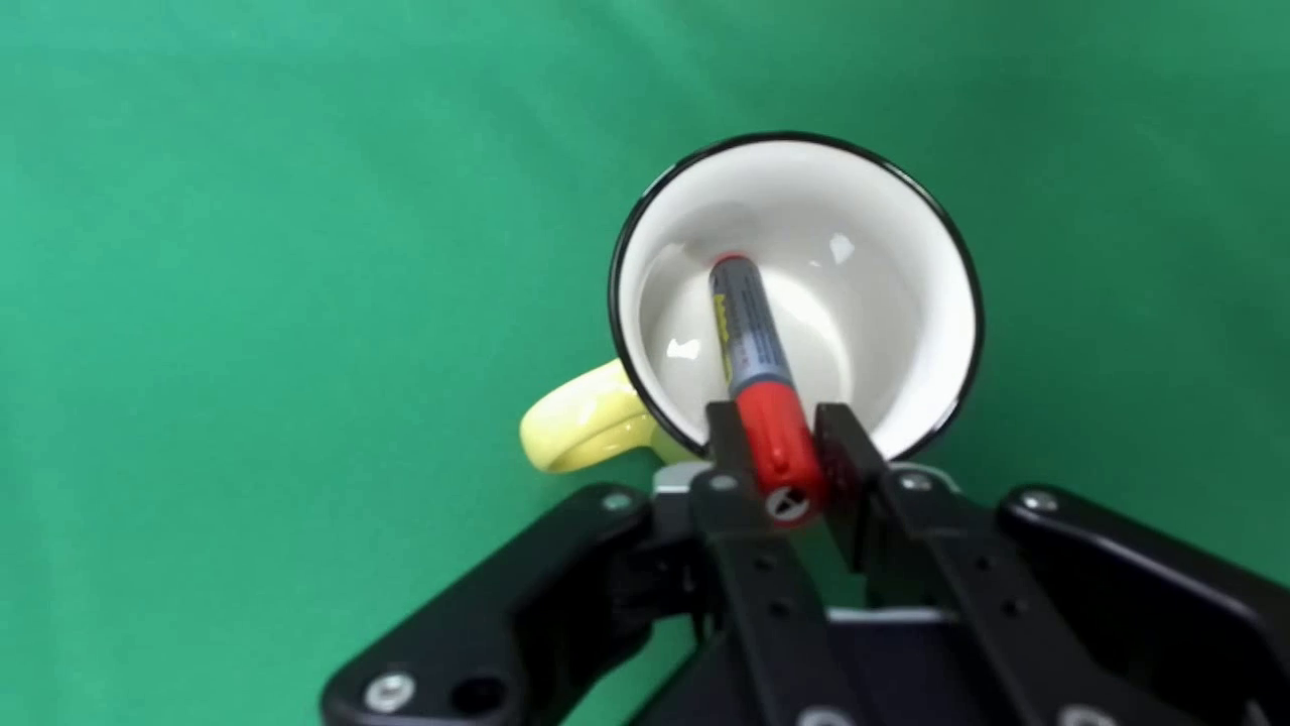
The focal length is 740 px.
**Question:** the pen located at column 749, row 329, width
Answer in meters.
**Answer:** ~0.014 m

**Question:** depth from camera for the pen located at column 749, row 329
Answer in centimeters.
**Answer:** ~18.2 cm

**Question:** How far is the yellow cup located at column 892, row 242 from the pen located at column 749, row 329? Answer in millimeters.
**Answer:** ~44 mm

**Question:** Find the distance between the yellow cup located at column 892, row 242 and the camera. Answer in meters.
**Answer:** ~0.188 m

